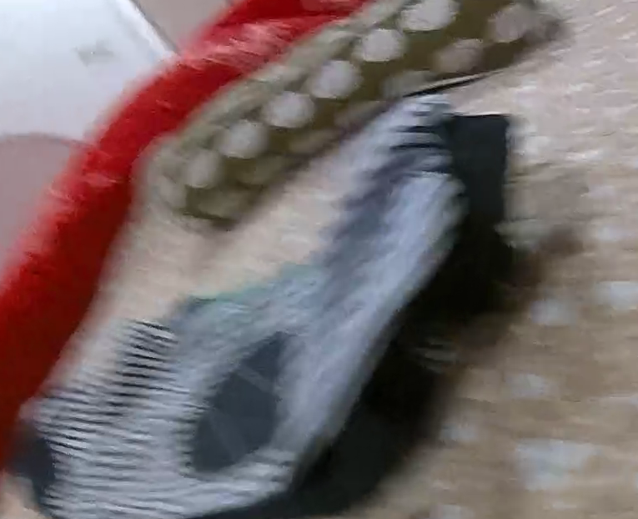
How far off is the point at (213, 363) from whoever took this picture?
around 28.2 centimeters
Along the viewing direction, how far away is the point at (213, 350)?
around 29.0 centimeters
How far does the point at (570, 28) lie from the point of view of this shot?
around 39.6 centimeters
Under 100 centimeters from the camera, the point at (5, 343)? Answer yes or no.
yes
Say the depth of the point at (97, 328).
around 61.9 centimeters
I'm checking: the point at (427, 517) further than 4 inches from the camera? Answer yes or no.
yes
